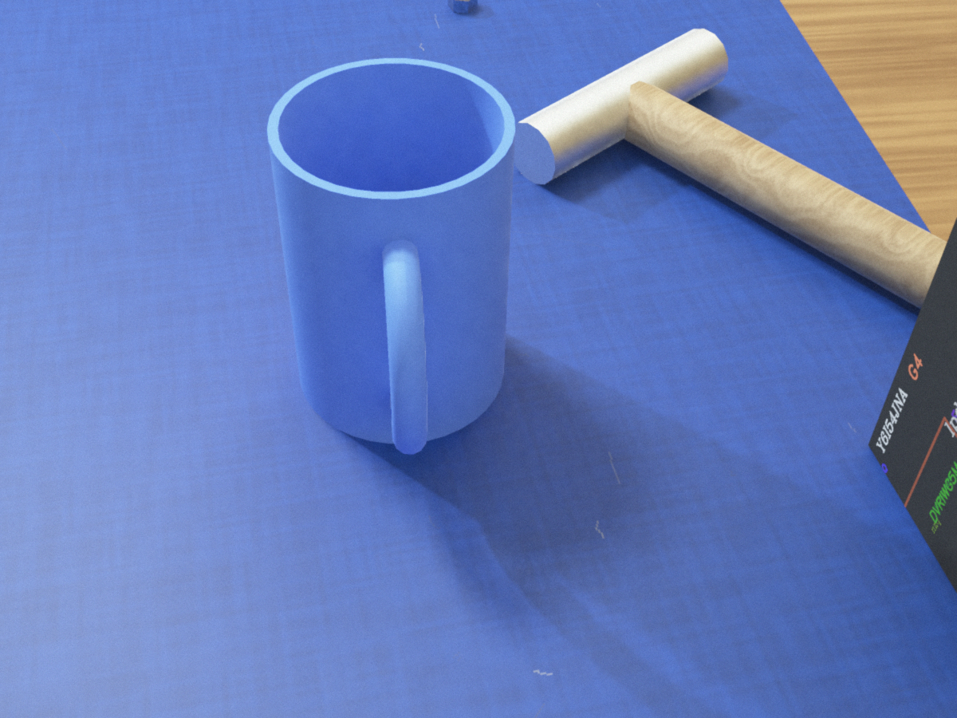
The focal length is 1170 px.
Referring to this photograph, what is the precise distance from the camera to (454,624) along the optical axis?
0.331m

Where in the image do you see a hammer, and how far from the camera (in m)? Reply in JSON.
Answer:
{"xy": [724, 162], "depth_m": 0.456}

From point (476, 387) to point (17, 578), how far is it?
0.487 ft

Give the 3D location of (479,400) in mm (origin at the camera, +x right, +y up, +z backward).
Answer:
(0, -13, -381)

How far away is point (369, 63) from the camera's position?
355mm

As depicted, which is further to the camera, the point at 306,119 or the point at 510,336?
the point at 510,336

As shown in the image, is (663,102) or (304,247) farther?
(663,102)

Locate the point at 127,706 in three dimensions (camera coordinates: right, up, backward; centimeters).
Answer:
(-9.4, -9.3, -31.1)

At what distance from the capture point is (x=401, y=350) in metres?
0.303

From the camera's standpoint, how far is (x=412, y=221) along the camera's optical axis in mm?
314

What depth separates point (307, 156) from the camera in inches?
14.18

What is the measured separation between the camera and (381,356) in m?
0.350

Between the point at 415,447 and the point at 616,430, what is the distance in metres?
0.083

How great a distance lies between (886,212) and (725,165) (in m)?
0.064

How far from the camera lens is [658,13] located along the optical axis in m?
0.577

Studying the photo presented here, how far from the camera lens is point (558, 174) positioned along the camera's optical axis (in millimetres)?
469

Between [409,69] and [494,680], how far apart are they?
0.598 ft

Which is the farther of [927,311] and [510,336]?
[510,336]
